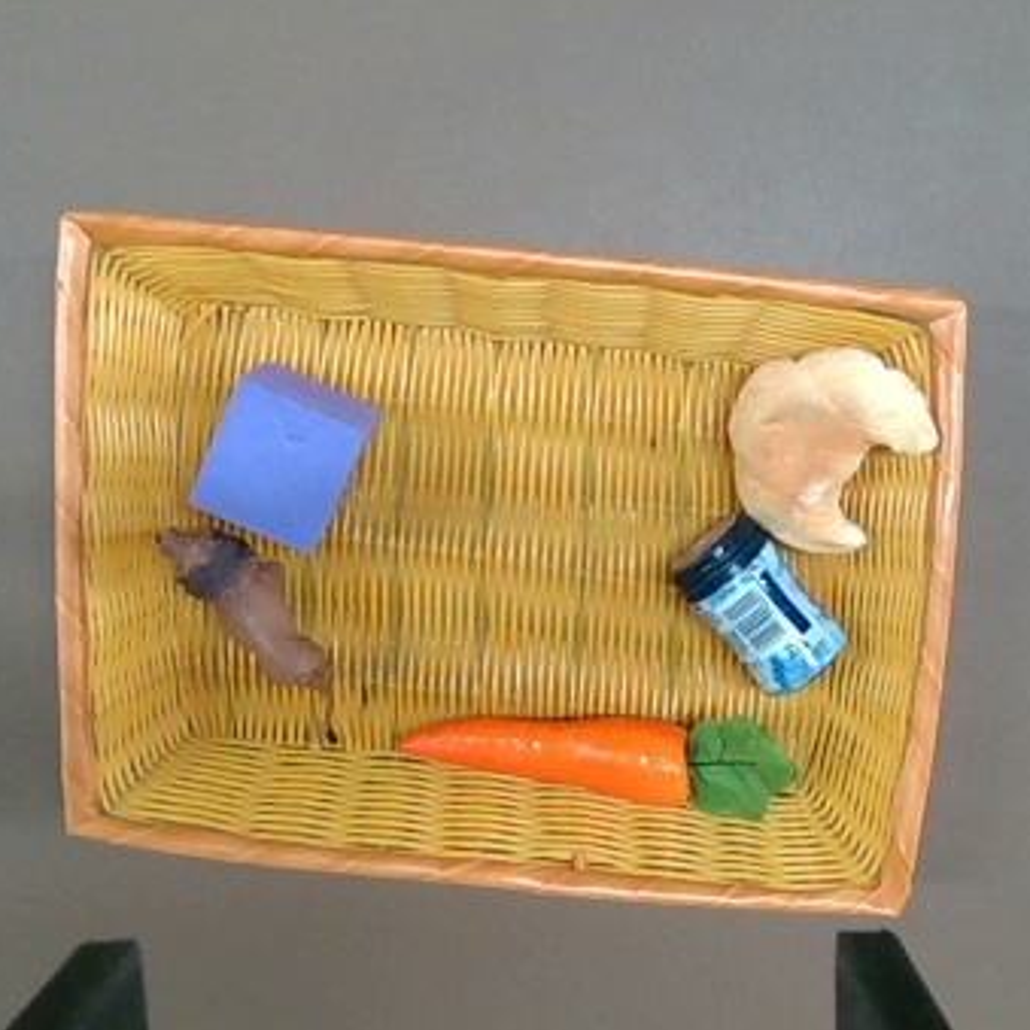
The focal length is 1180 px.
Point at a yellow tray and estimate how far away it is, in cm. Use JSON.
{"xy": [80, 551], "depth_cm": 51.5}
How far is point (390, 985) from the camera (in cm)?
60.9
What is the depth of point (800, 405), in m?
0.518
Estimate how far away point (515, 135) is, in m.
0.555
